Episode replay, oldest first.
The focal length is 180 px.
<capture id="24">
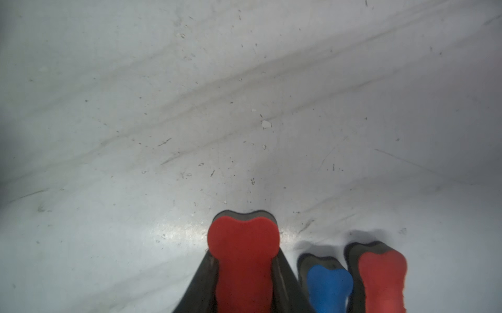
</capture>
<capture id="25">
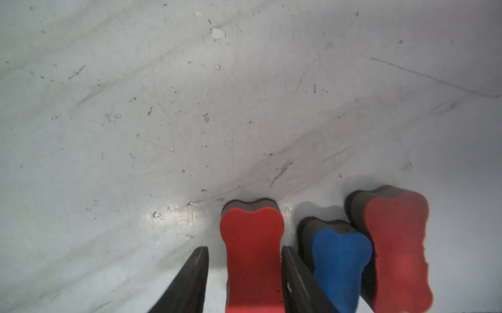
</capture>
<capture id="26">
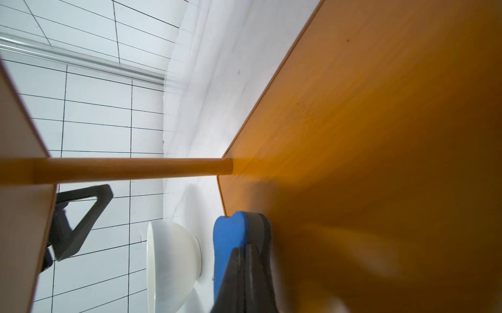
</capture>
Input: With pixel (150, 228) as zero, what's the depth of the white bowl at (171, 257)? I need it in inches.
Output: -2.0 in
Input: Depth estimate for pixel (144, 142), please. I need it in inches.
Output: 24.6 in
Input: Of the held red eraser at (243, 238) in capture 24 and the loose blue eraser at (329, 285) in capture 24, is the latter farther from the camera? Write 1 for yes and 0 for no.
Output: 1
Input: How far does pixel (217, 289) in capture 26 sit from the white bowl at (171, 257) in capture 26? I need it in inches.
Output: 5.9 in
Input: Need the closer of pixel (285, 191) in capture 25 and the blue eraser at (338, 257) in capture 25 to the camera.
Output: the blue eraser at (338, 257) in capture 25
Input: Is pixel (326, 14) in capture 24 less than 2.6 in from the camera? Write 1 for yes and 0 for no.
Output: 0
